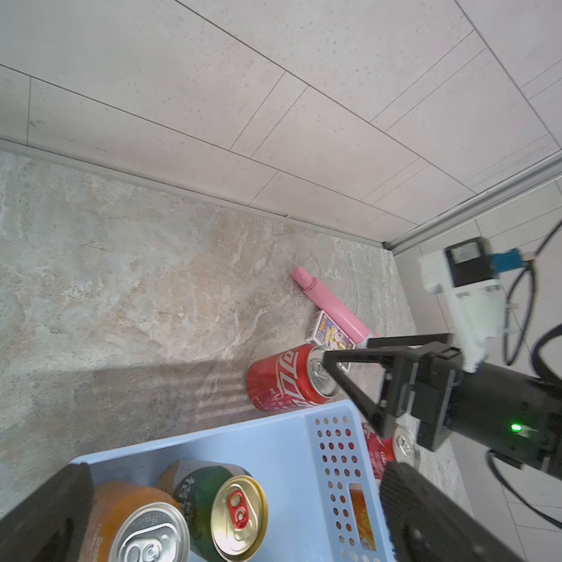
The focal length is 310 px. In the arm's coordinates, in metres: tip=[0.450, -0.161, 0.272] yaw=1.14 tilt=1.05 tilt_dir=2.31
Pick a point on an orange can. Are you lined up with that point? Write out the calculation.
Orange can: pixel (137, 528)
Spot straight below the gripper: (80, 466)
Offset right in the image ≈ 0.019 m
Offset up in the image ≈ -0.032 m
Image right, in the arm's axes = (cos(yaw), sin(yaw)) = (cos(1.14), sin(1.14)) = (0.418, 0.909)
Image up, in the arm's axes = (-sin(yaw), cos(yaw)) = (-0.909, 0.418)
Move = offset right × image right + offset up × image up = 0.019 × (0.418, 0.909) + (-0.032) × (-0.909, 0.418) = (0.037, 0.004) m
Target = tip + move = (0.450, -0.161) + (0.037, 0.004) = (0.487, -0.157) m
Length of the move = √(0.037² + 0.004²) = 0.037 m
Lined up (within 0.02 m)? 0.037 ≥ 0.02, so no
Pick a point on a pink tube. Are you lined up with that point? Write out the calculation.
Pink tube: pixel (315, 289)
Spot straight below the gripper: (80, 466)
Offset right in the image ≈ 0.298 m
Offset up in the image ≈ 0.235 m
Image right, in the arm's axes = (cos(yaw), sin(yaw)) = (cos(1.14), sin(1.14)) = (0.418, 0.909)
Image up, in the arm's axes = (-sin(yaw), cos(yaw)) = (-0.909, 0.418)
Move = offset right × image right + offset up × image up = 0.298 × (0.418, 0.909) + 0.235 × (-0.909, 0.418) = (-0.089, 0.369) m
Target = tip + move = (0.450, -0.161) + (-0.089, 0.369) = (0.361, 0.208) m
Length of the move = √((-0.089)² + 0.369²) = 0.380 m
Lined up (within 0.02 m)? 0.380 ≥ 0.02, so no
